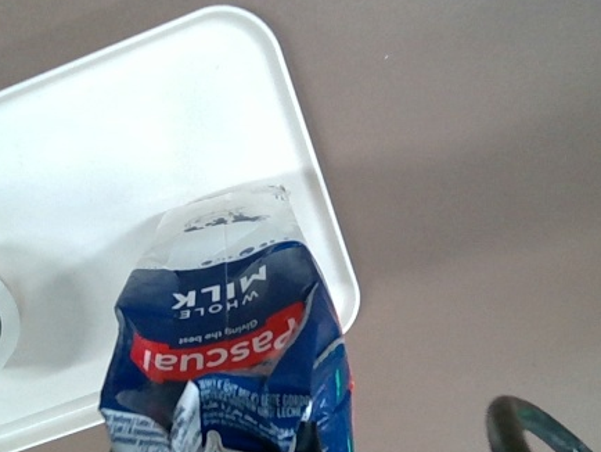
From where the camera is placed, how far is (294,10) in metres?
0.307

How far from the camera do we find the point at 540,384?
40.7 cm

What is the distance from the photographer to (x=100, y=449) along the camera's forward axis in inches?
14.63

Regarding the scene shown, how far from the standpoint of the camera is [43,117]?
29.8cm

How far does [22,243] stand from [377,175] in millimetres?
224

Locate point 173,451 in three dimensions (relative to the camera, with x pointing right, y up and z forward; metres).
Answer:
(-0.030, -0.053, 0.121)

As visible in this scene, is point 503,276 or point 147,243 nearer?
point 147,243

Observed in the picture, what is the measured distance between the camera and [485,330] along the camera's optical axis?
38.6 cm

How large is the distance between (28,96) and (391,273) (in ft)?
0.816

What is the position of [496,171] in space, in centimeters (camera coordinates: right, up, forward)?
(12.3, 3.4, 35.2)

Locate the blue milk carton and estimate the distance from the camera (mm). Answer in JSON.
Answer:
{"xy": [223, 348], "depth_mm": 139}

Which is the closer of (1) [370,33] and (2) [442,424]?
(1) [370,33]

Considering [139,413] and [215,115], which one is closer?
[139,413]

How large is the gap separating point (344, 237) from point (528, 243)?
0.125 m

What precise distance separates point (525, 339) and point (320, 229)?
17.5cm

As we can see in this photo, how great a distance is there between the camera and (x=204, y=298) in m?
0.158

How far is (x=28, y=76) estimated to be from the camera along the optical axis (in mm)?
295

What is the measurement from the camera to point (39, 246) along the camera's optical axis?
319mm
